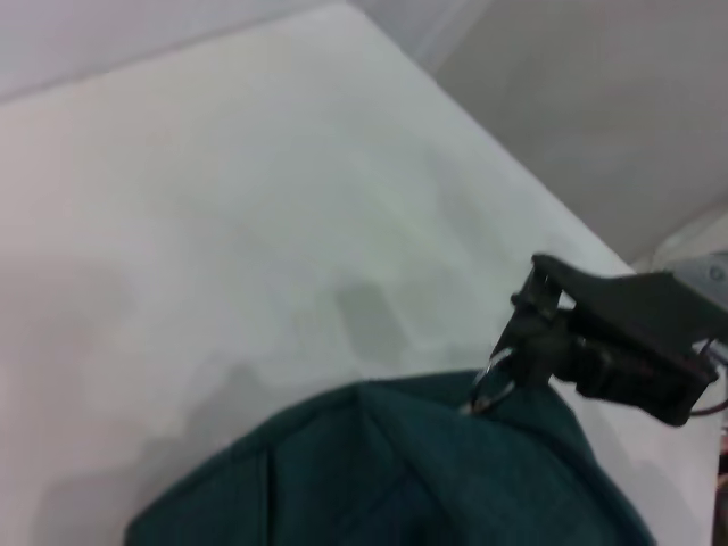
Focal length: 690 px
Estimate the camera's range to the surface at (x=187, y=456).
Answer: About 14 in.
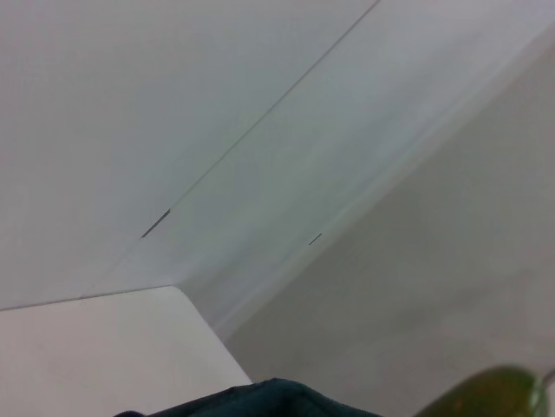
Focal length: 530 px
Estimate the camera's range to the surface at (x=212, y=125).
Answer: About 19 in.
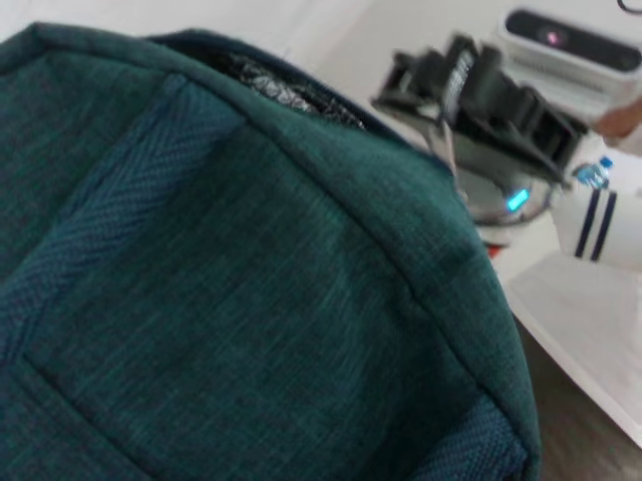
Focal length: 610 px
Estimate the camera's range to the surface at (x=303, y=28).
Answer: About 49 in.
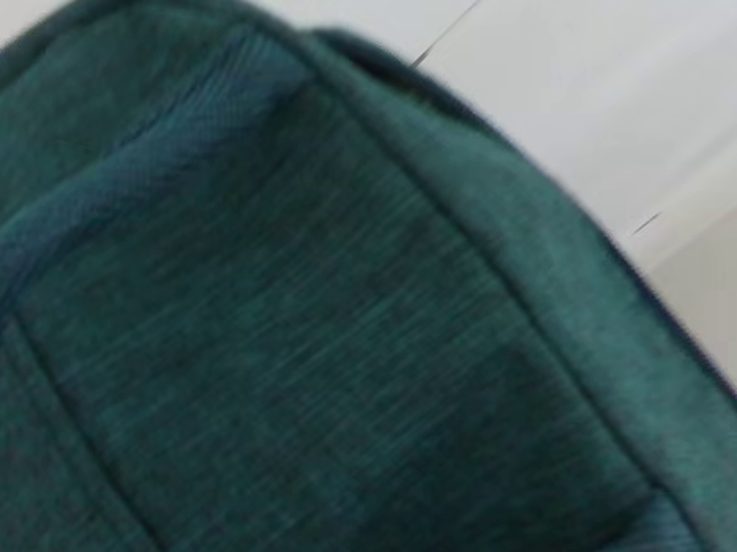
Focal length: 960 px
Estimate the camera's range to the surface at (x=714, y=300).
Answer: About 63 in.
